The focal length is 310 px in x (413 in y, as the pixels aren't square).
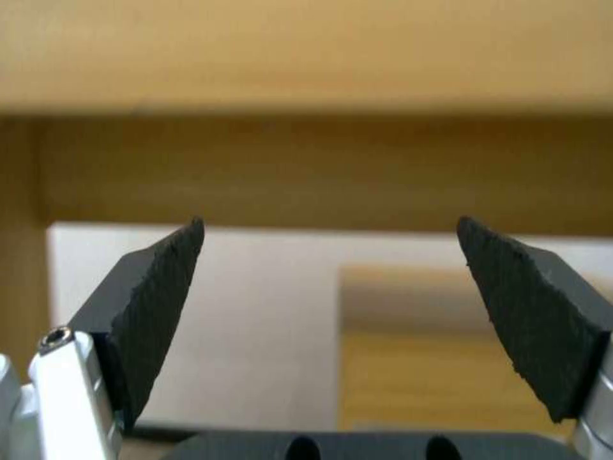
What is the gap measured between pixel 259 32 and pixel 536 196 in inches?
20.45

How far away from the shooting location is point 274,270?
2.943ft

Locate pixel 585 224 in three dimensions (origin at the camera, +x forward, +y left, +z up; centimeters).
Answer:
(51.3, -46.8, 0.6)

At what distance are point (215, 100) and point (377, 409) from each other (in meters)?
0.316

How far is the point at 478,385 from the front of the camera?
0.359m

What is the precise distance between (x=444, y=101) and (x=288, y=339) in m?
0.765

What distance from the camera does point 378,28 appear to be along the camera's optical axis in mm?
204

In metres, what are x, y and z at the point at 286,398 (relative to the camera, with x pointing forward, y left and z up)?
(0.918, 0.060, -0.376)

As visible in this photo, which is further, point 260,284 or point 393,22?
point 260,284

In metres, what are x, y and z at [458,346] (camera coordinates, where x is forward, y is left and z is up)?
(0.359, -0.178, -0.102)

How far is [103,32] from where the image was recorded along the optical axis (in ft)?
0.735

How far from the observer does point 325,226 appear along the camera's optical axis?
54.7 centimetres

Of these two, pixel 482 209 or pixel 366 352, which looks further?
pixel 482 209

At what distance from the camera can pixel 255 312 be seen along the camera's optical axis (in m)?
0.912

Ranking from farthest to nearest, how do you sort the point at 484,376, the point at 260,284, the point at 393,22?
the point at 260,284 > the point at 484,376 > the point at 393,22

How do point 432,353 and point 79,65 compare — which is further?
point 432,353

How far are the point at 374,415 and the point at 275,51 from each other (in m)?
0.325

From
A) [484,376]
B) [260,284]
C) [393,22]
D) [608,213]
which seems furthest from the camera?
[260,284]

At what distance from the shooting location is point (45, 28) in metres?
0.229

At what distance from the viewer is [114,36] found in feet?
0.732

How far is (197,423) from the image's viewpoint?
3.136ft

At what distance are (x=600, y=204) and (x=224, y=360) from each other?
910mm

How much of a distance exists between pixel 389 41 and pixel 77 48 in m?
0.226
